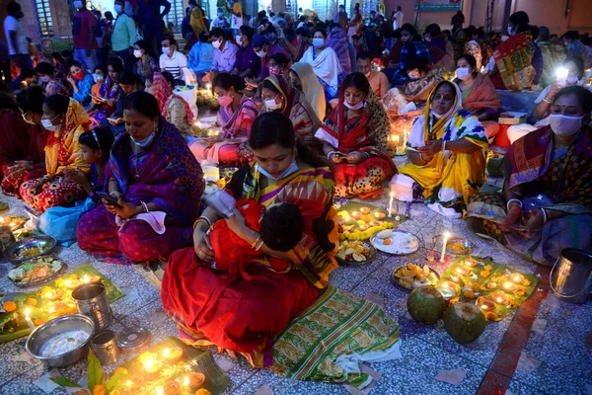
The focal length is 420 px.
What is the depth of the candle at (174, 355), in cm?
259.0
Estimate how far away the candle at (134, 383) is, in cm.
242.4
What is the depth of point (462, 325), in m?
2.66
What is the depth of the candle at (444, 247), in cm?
354.1
